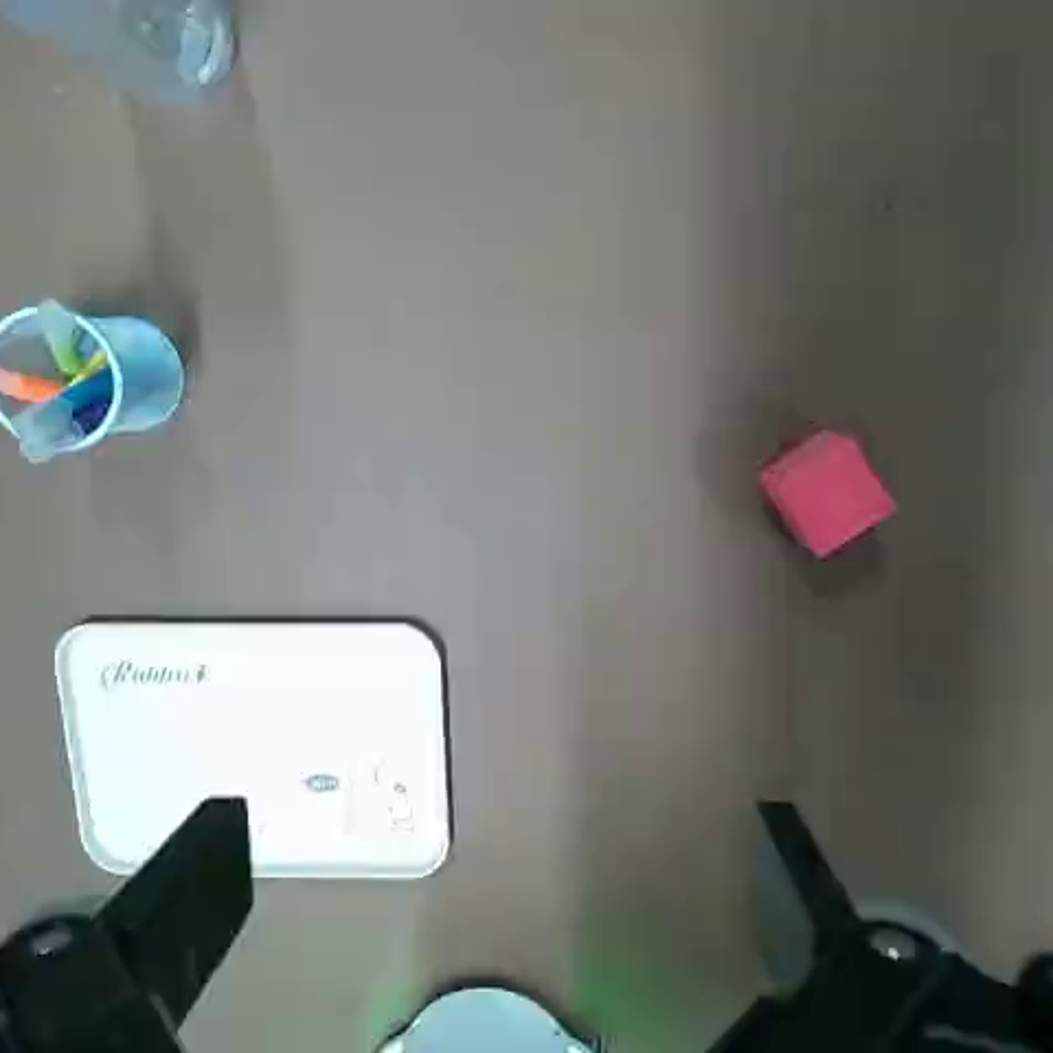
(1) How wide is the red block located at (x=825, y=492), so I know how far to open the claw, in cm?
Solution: 6.3 cm wide.
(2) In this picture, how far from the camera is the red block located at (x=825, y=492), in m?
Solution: I'd say 0.560 m.
